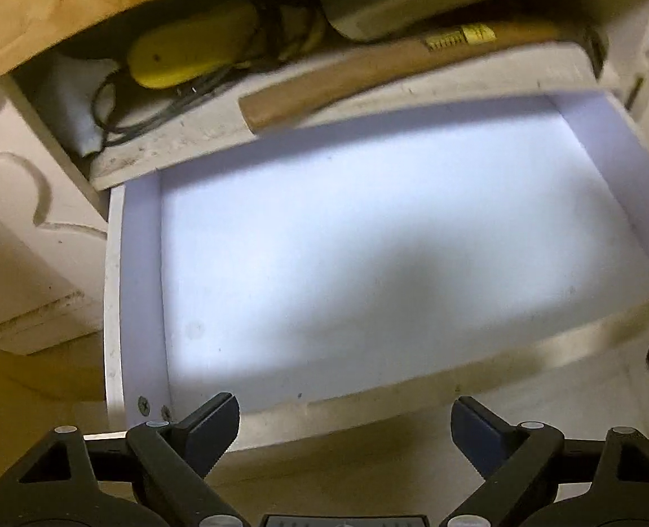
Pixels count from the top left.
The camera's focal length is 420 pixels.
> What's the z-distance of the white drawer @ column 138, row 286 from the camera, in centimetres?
about 28.1 cm
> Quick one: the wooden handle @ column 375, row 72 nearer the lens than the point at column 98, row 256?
yes
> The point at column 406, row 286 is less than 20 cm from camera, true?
no
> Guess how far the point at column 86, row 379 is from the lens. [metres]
about 0.368 m
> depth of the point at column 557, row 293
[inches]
about 11.3 in
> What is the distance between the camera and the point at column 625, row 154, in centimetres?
about 29.5 cm
